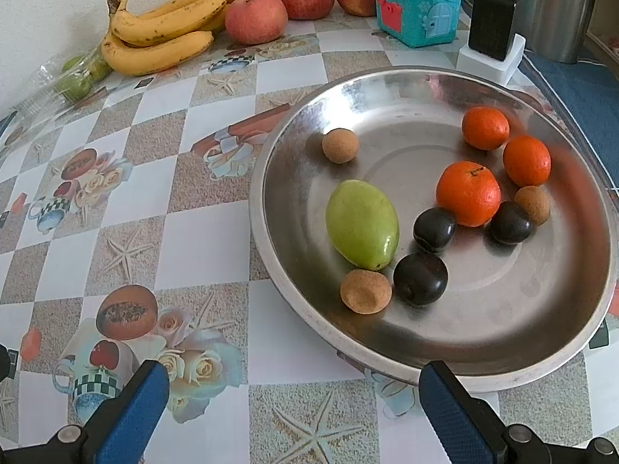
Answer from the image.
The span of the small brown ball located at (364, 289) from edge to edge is 26 mm.
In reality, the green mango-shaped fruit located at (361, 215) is 41 mm wide.
